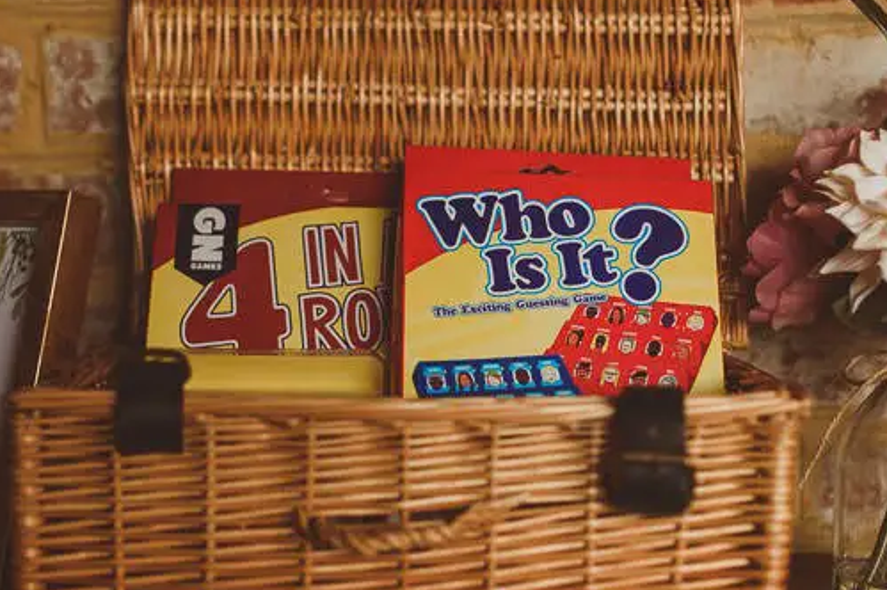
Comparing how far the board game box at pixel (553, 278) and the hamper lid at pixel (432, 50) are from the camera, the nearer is the board game box.
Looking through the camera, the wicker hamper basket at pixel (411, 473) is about 85.0 cm away.
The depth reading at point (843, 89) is 112.3 cm.
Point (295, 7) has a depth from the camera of 109.9 cm.
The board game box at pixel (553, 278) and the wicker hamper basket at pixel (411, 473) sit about 15.4 cm from each other.
